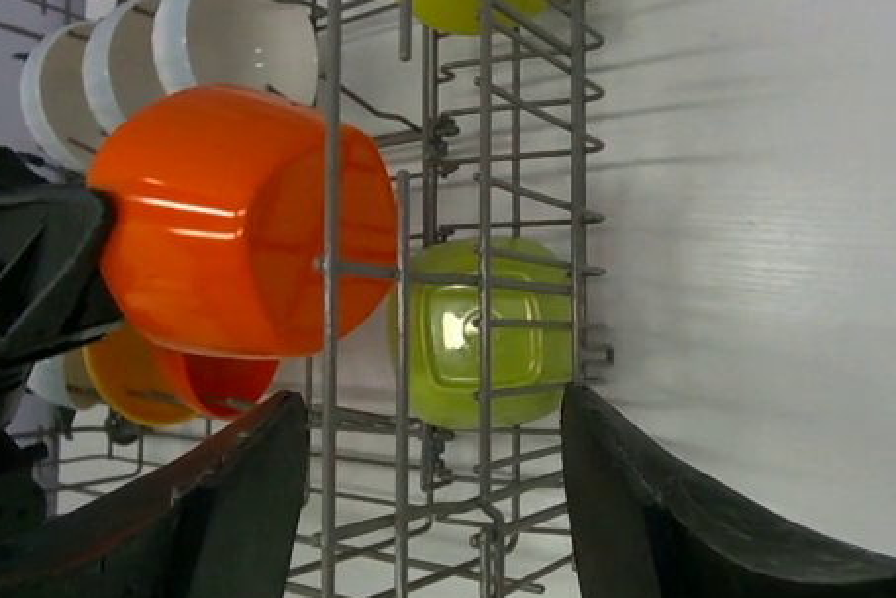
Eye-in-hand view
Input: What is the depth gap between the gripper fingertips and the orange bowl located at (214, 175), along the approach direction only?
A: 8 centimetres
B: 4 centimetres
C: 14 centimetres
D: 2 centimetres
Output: C: 14 centimetres
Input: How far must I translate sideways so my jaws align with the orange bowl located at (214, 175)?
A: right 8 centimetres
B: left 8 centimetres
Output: B: left 8 centimetres
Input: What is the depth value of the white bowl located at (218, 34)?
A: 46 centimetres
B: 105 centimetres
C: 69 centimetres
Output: A: 46 centimetres
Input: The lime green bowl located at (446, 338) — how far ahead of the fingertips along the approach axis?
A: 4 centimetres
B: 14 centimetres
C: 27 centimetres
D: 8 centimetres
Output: B: 14 centimetres
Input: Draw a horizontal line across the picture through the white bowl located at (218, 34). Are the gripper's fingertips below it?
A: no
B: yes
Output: B: yes
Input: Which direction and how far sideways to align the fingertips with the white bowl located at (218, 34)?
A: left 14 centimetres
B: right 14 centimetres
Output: A: left 14 centimetres
